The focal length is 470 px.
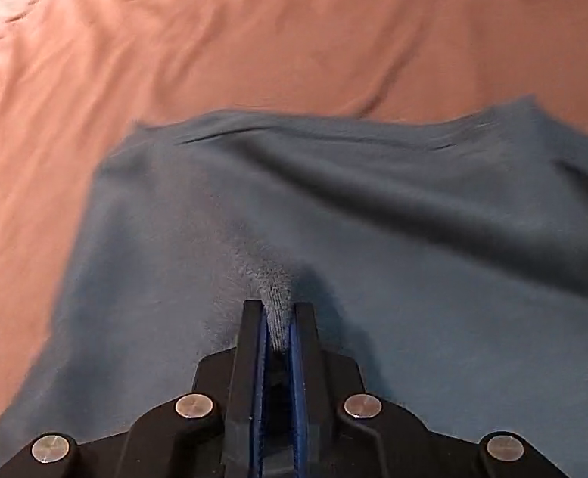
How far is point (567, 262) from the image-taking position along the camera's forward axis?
14.4 cm

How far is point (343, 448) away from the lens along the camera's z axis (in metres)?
0.073

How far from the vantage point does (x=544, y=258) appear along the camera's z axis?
0.480ft

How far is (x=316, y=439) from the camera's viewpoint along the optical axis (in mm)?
75

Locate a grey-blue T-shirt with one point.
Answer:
[548,369]

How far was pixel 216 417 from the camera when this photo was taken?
0.076m

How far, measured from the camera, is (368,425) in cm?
7.5

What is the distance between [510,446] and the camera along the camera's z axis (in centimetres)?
6.7

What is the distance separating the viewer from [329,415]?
0.080 meters
